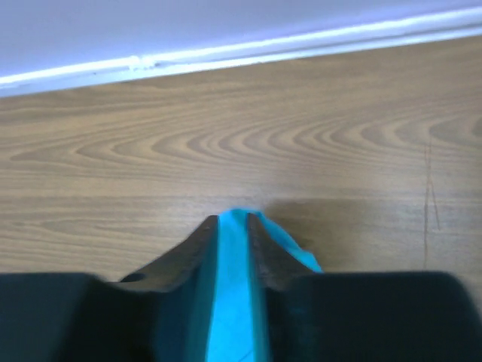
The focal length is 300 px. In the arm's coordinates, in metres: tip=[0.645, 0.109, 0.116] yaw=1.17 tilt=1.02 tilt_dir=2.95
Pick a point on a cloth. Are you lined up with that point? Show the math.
Cloth: at (233, 342)
Going straight down, the gripper lands at: (240, 221)
Gap right in the picture ≈ -0.016 m
Gap up in the picture ≈ -0.077 m
Picture right, in the arm's axes = (cos(yaw), sin(yaw)) = (cos(1.17), sin(1.17)) = (0.390, 0.921)
Picture up, in the arm's axes = (-sin(yaw), cos(yaw)) = (-0.921, 0.390)
Move = gap right × picture right + gap up × picture up = -0.016 × (0.390, 0.921) + (-0.077) × (-0.921, 0.390) = (0.065, -0.045) m
Target = tip + move = (0.645, 0.109) + (0.065, -0.045) = (0.710, 0.064) m
Length of the move = √(0.065² + (-0.045)²) = 0.079 m
Lined up (within 0.02 m)? 0.079 ≥ 0.02, so no
